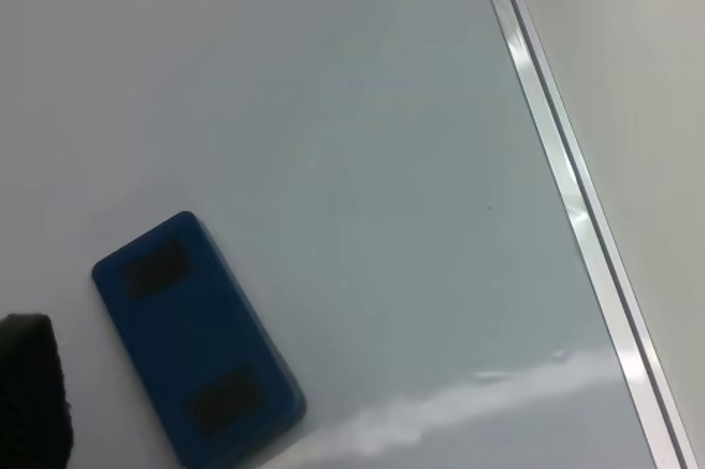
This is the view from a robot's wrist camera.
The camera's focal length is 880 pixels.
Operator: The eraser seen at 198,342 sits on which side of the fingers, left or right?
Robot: Left, that's it.
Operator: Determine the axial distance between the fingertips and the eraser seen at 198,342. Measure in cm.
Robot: 23.7 centimeters forward.
